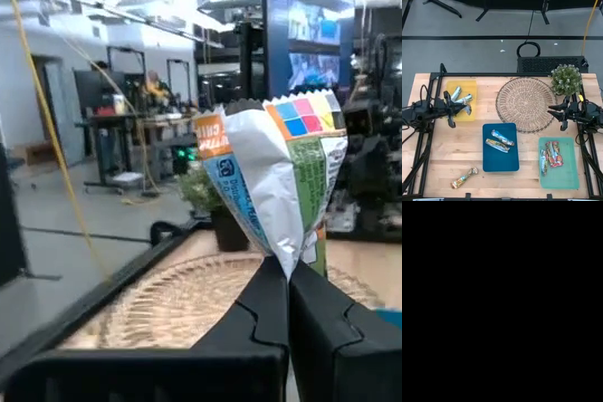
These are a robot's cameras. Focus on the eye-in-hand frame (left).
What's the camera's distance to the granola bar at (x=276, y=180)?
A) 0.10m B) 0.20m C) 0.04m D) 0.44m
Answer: A)
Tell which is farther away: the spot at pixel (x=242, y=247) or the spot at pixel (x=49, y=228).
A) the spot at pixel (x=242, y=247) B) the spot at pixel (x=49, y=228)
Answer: B)
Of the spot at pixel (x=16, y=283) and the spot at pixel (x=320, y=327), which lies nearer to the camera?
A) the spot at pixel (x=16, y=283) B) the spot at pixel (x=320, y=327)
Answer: B)
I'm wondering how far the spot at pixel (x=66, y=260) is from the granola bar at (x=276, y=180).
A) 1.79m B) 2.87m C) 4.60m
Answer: B)
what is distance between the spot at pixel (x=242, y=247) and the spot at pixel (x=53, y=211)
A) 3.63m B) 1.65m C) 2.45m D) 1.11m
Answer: A)
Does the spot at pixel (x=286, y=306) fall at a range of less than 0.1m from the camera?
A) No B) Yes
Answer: B)
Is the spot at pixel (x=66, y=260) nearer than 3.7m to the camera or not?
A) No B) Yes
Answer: B)
